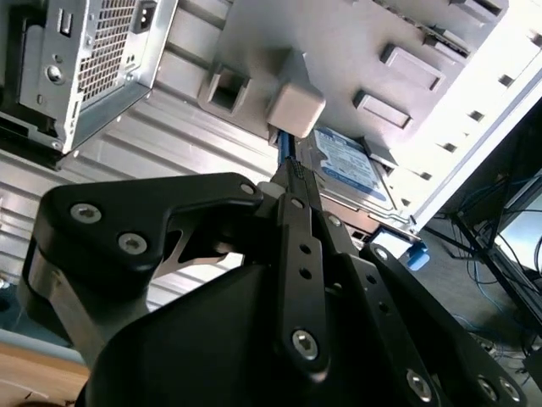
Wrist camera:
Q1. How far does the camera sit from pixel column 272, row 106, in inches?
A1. 7.9

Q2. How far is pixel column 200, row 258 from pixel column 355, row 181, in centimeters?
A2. 17.8

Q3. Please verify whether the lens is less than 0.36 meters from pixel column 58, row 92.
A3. yes

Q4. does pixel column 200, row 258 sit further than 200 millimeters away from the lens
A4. no

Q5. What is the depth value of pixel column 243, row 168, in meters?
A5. 0.382

